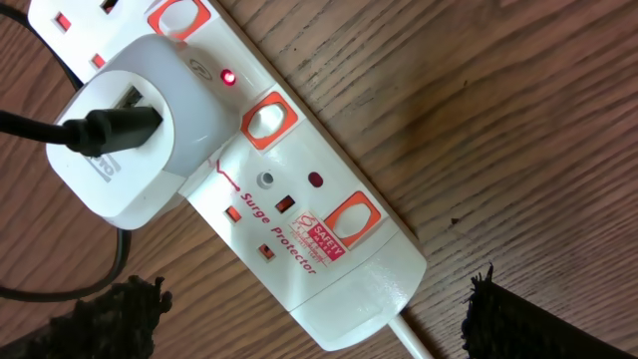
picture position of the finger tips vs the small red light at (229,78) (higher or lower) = lower
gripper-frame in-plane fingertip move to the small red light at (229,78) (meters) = left: 0.035, up: 0.054
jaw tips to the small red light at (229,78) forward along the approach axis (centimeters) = 6.4
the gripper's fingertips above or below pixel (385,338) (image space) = above
